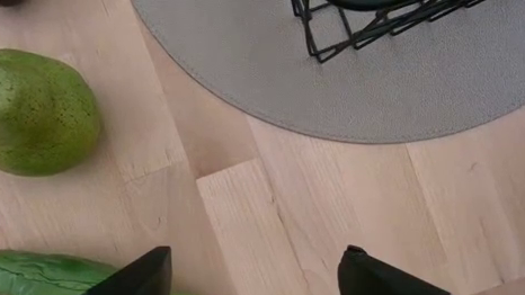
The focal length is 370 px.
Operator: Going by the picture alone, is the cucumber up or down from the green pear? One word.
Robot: Down.
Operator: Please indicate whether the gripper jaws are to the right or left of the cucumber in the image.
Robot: Right.
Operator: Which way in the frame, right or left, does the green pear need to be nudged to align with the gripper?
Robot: Right.
